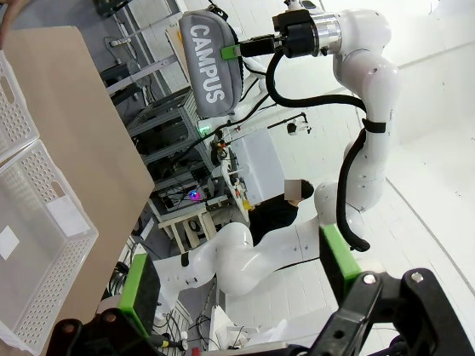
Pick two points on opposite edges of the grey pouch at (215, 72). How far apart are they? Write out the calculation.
Actual span ~ 20.5 cm
Edges: (203, 9), (223, 115)
Apparent span = sqrt((223 - 203)**2 + (115 - 9)**2) = 108 px
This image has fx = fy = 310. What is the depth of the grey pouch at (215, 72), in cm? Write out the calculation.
Depth = focal length * actual span / apparent span = 310 * 20.5 / 108 = 58.8 cm
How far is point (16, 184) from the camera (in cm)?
46.0
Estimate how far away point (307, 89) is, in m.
3.904
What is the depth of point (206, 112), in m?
0.588
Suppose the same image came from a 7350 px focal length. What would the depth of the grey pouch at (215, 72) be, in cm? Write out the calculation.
Depth = focal length * actual span / apparent span = 7350 * 20.5 / 108 = 1395.1 cm
